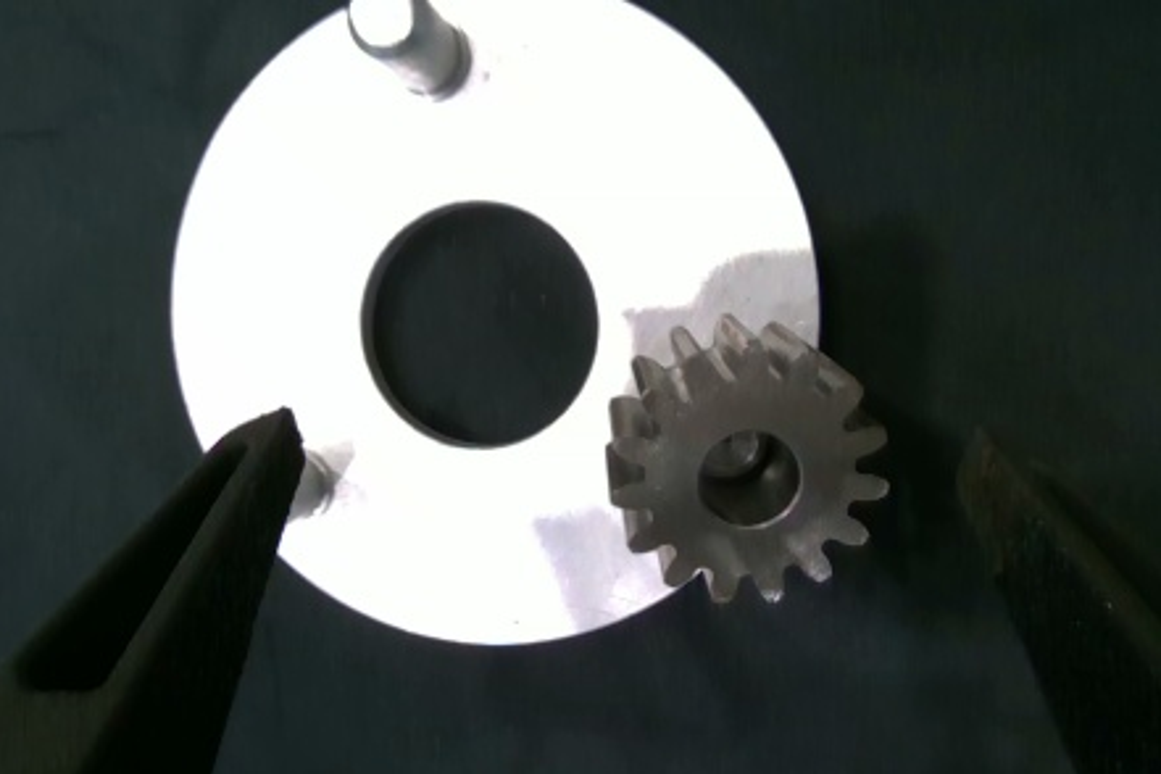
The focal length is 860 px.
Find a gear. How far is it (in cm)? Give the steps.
Location: (746, 435)
Endpoints: (609, 459), (859, 459)
Apparent size = 859 - 609 = 250 px
True size ≈ 3.8 cm
Distance from the camera = focal length * true size / apparent size = 860 * 3.8 / 250 = 13.1 cm
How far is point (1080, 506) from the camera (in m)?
0.10
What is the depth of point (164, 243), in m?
0.19
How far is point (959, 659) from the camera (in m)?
0.18
